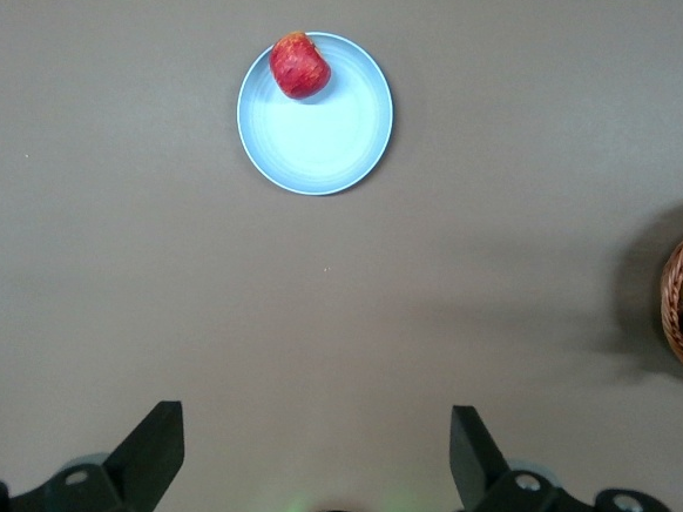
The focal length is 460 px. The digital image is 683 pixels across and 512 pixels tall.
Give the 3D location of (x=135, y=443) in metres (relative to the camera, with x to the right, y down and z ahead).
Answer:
(-0.055, 0.050, 0.121)

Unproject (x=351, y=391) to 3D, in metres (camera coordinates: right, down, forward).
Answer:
(0.015, 0.199, 0.665)

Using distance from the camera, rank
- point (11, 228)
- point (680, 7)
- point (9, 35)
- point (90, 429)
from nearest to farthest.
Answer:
1. point (680, 7)
2. point (9, 35)
3. point (11, 228)
4. point (90, 429)

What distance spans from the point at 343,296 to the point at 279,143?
0.736 ft

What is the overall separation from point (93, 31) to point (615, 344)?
2.701 feet

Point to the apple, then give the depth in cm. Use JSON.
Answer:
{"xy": [299, 66], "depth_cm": 52.2}

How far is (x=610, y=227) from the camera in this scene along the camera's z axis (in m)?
0.592

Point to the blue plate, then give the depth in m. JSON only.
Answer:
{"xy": [330, 136], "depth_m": 0.595}

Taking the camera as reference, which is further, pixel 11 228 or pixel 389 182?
pixel 11 228

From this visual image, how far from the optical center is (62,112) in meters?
0.626

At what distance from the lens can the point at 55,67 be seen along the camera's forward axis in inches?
24.23

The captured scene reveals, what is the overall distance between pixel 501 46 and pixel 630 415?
0.537 metres

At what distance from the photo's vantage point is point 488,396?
2.127 feet

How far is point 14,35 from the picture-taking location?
612mm

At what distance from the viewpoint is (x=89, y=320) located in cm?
67.9

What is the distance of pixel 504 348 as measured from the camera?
2.080ft

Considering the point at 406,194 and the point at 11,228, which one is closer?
the point at 406,194

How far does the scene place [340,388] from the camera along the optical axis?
2.183 ft

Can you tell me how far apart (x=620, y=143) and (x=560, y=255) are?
0.158 m
